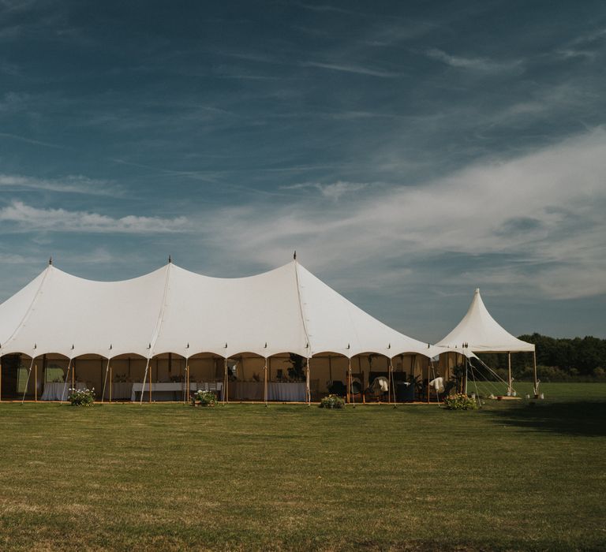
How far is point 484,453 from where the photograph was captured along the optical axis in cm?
1073

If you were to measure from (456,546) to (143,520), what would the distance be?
8.55ft

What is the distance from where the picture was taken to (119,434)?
13281 mm

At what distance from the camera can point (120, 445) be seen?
37.4 ft

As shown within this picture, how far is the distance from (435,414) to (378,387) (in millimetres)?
6265

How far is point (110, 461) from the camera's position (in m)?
9.62

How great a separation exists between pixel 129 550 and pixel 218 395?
19.8m

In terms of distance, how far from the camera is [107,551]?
199 inches

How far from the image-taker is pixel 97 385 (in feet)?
90.2

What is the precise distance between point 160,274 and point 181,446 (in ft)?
50.6

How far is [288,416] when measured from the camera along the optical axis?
58.3ft

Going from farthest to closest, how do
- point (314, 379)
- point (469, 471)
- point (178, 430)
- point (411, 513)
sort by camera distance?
1. point (314, 379)
2. point (178, 430)
3. point (469, 471)
4. point (411, 513)

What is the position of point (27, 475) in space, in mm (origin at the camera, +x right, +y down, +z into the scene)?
(-3219, 2335, 8227)

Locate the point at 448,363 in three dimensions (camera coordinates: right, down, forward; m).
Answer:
(5.75, 3.48, 27.84)

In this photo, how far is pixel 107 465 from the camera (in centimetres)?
926

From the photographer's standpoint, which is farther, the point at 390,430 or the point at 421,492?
the point at 390,430

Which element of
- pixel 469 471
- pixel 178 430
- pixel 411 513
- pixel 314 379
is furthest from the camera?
pixel 314 379

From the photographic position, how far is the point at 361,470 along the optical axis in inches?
357

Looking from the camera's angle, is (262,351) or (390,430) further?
(262,351)

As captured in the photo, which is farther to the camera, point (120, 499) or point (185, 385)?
point (185, 385)

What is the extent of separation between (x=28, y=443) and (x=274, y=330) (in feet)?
41.7

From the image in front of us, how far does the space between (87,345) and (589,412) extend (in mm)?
15769

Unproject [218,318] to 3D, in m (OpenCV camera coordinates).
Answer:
(-2.95, 1.48, 24.75)
